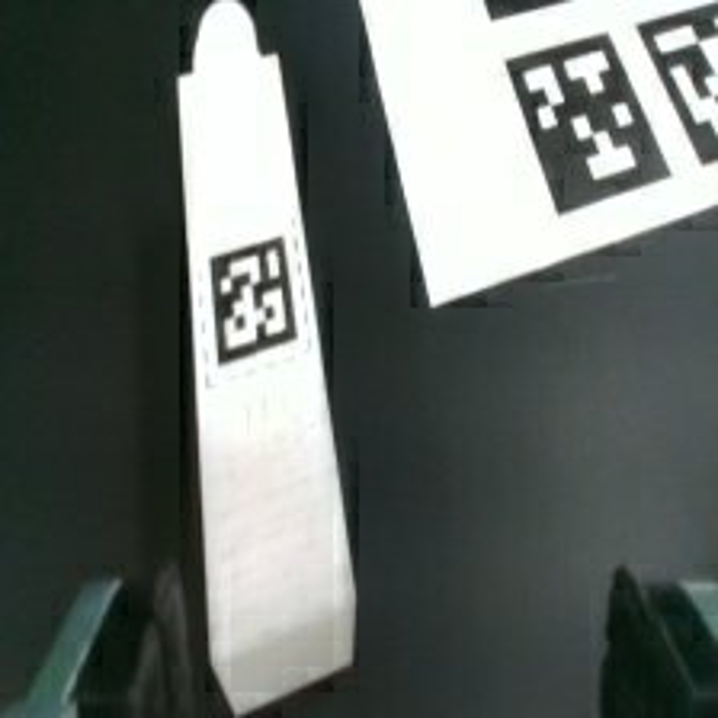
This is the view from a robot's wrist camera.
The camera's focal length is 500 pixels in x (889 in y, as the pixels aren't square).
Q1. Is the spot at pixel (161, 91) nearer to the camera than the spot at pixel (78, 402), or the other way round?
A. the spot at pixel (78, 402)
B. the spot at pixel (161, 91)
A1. A. the spot at pixel (78, 402)

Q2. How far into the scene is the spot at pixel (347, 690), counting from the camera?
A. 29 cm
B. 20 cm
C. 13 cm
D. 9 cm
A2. C. 13 cm

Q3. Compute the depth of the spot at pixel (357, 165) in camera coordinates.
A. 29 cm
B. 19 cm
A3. B. 19 cm

